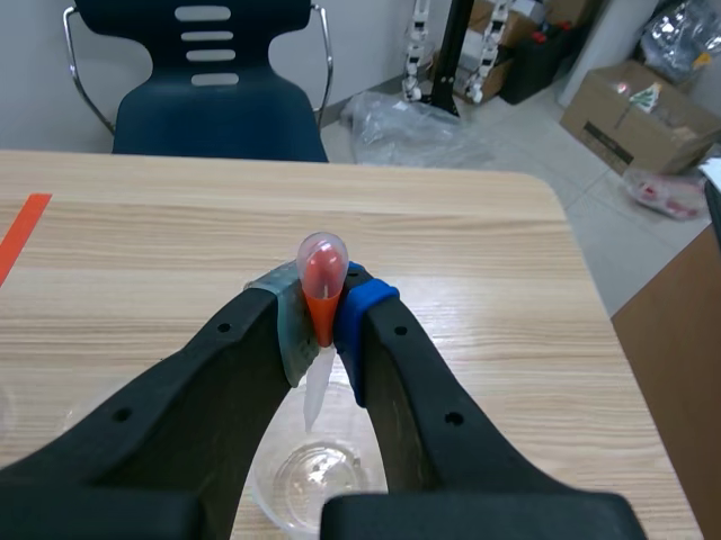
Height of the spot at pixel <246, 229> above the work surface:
0 mm
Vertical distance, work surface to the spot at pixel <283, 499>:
0 mm
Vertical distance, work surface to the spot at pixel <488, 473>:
269 mm
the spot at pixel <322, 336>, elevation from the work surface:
223 mm
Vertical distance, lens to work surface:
328 mm
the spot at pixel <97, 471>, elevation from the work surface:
266 mm
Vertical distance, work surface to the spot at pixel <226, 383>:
247 mm
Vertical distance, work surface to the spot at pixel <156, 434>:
261 mm
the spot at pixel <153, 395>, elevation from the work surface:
258 mm
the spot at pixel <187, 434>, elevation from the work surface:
253 mm
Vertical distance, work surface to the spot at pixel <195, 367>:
255 mm
